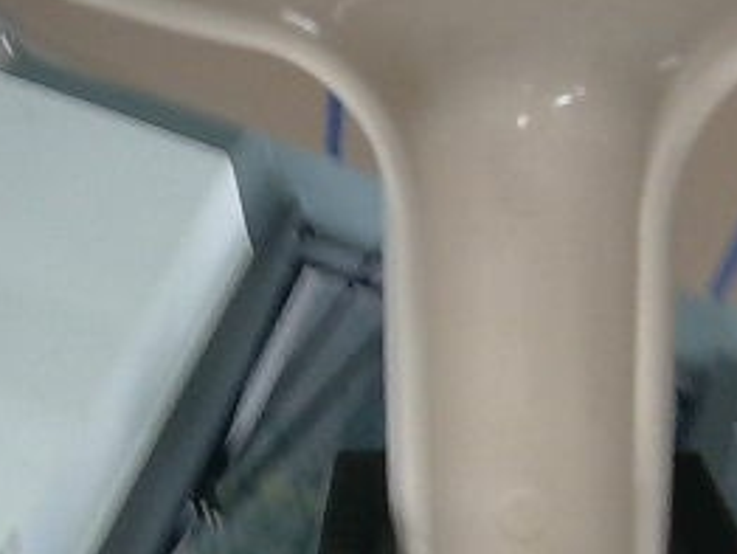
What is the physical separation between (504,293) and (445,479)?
0.021 meters

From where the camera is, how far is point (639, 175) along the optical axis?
138mm

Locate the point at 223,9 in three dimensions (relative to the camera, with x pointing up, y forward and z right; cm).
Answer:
(3.0, 14.5, -1.6)

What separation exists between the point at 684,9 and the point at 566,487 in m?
0.055

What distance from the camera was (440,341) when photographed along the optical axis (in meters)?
0.138

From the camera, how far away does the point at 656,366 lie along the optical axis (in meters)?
0.137

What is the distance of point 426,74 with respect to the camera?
144 mm

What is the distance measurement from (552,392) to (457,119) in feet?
0.102

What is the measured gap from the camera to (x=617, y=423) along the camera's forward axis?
0.135 metres

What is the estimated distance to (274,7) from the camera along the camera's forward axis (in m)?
0.149

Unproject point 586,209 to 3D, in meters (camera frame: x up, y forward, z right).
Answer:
(0.007, 0.136, 0.023)

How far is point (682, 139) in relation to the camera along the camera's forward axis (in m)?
0.140

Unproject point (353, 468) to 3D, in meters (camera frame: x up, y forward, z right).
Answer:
(-0.021, 0.145, -0.002)

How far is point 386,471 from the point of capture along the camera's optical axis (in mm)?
146

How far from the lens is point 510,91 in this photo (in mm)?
140
